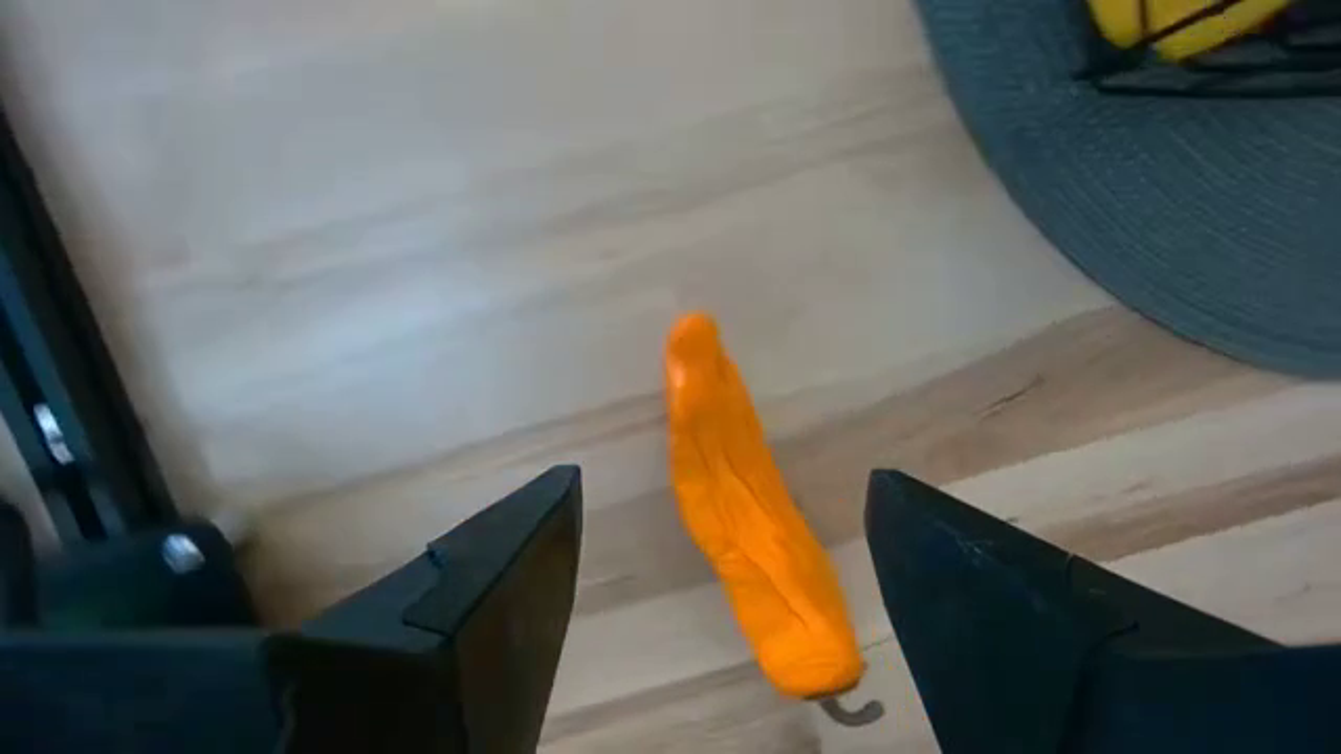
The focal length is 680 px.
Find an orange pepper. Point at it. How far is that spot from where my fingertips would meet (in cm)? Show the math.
Where the fingertips would meet: at (737, 502), depth ≈ 11.0 cm
Orange pepper: at (746, 514), depth ≈ 19.9 cm
Forward = object depth − fingertip depth = 19.9 − 11.0 = 8.9 cm
Right of the fingertips ≈ 1.1 cm
Down from the fingertips ≈ 1.9 cm
Distance = √(forward² + right² + down²) = √(8.9² + 1.1² + 1.9²) = 9.2 cm
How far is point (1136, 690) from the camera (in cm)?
5.5
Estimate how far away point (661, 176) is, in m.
0.204
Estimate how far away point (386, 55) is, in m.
0.194
